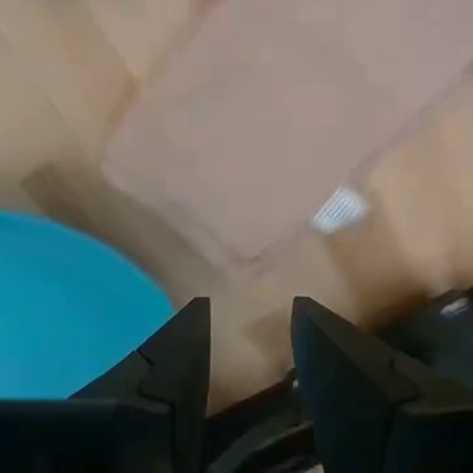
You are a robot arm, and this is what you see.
* **Cam-frame end effector up/down to face the beige napkin at (x=315, y=118):** up
* **sideways move to the beige napkin at (x=315, y=118) (centimetres):** 4.4 to the right
* **remaining fingertip advance to the beige napkin at (x=315, y=118) (centimetres):** 13.6
